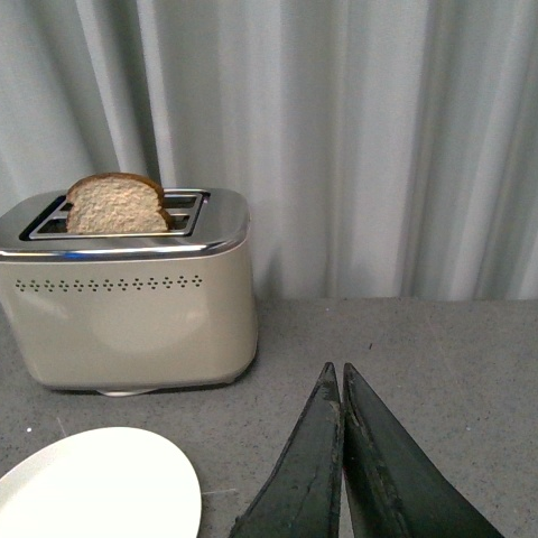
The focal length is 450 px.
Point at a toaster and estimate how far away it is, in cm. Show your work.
Position in the image: (116, 314)
Opposite edges: (1, 300), (251, 281)
Apparent size = √((251 - 1)² + (300 - 281)²) = 251 px
True size ≈ 23.5 cm
Distance from the camera = focal length · true size / apparent size = 450 · 23.5 / 251 = 42.1 cm
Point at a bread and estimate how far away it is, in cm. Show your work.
Position in the image: (116, 202)
Opposite edges: (71, 203), (160, 203)
Apparent size = 160 - 71 = 89 px
True size ≈ 8.6 cm
Distance from the camera = focal length · true size / apparent size = 450 · 8.6 / 89 = 43.5 cm
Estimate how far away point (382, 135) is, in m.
0.535
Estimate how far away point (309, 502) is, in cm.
6.2
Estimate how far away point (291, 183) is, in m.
0.574
